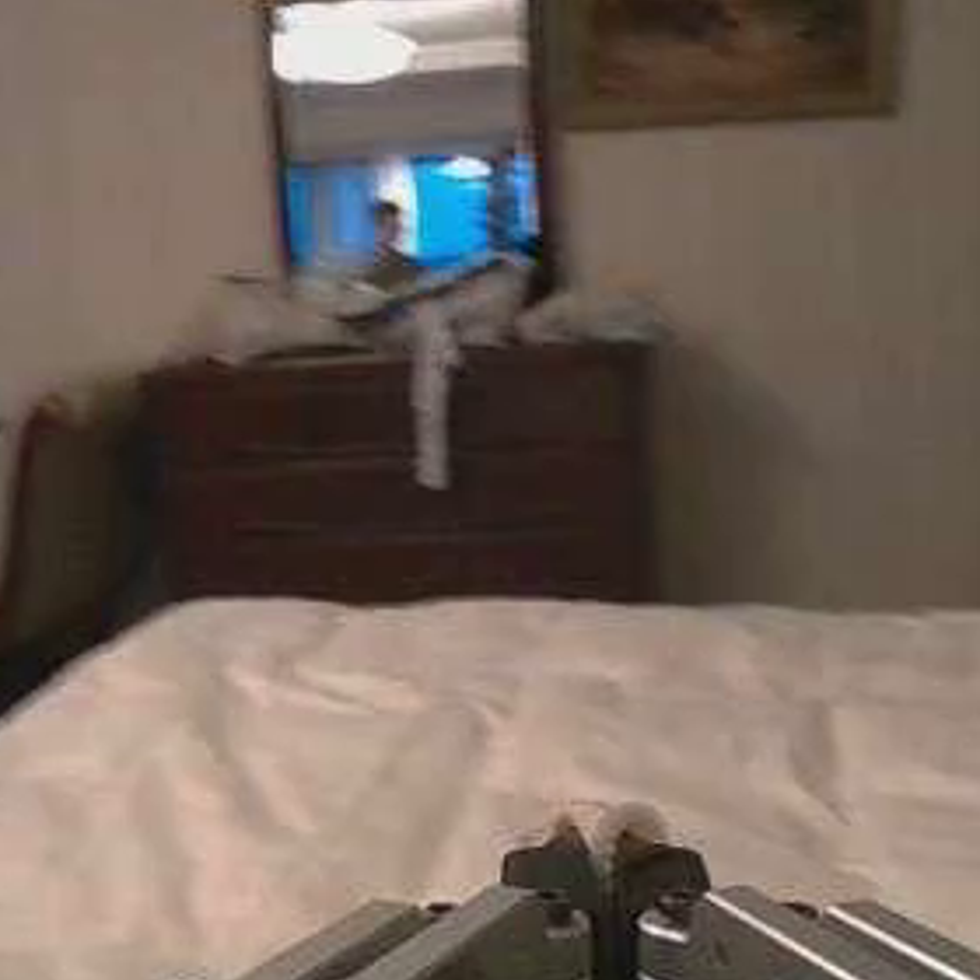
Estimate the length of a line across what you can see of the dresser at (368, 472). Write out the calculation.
Actual size ≈ 115.5 cm
Endpoints: (152, 472), (645, 472)
Size in pixels = 645 - 152 = 493 px
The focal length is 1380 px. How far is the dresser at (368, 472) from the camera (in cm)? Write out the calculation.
Distance from the camera = focal length × actual size / size in pixels = 1380 × 115.5 / 493 = 323.3 cm
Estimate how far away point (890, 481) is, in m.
3.533
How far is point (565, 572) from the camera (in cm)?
314.8
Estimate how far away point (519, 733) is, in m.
1.204
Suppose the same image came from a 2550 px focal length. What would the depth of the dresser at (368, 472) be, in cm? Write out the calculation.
Distance from the camera = focal length × actual size / size in pixels = 2550 × 115.5 / 493 = 597.4 cm
